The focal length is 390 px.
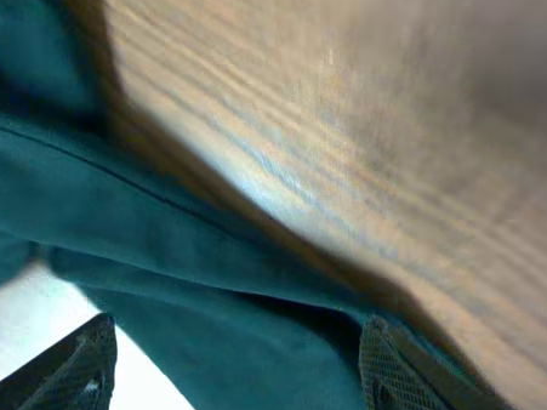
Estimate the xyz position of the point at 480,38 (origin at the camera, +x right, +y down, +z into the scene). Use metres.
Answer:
(0.086, -0.070, 0.171)

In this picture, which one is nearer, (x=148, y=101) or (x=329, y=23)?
(x=329, y=23)

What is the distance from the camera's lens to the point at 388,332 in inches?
3.31

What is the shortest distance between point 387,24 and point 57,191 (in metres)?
0.17

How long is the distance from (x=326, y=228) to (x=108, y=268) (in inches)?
4.67

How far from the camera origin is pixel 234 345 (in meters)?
0.21

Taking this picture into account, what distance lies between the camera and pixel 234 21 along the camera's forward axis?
191 millimetres

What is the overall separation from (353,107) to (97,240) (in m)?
0.14

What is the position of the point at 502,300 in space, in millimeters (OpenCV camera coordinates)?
(99, 41, 180)

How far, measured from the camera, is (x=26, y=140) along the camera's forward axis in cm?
18.4

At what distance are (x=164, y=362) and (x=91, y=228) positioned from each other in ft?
0.28

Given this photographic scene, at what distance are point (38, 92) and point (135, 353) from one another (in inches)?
6.12

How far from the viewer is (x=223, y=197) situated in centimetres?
20.0

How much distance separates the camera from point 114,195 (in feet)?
0.62

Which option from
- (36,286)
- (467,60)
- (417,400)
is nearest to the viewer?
(417,400)

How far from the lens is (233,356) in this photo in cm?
20.8

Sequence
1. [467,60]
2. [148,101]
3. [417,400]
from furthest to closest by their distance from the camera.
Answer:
[148,101], [467,60], [417,400]

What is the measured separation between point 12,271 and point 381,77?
0.770ft

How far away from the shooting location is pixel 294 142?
19.1 cm

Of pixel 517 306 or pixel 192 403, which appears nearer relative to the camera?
pixel 517 306

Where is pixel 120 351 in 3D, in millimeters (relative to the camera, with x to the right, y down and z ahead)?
(-90, 86, 223)

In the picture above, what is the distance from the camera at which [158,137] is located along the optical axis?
204mm

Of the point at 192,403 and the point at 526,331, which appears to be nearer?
the point at 526,331
